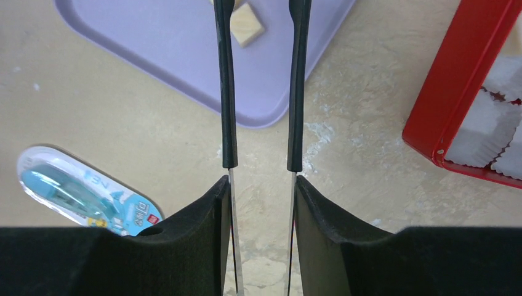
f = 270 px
How far is it from the fingertips to the lilac plastic tray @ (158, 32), in cm? -> 17.4 cm
How far does the hand have to reach forward to get level with the red box @ (484, 18), in cm? -> 11.2 cm
On which side, left or right, of the fingers is the red box @ (484, 18)? -> Right
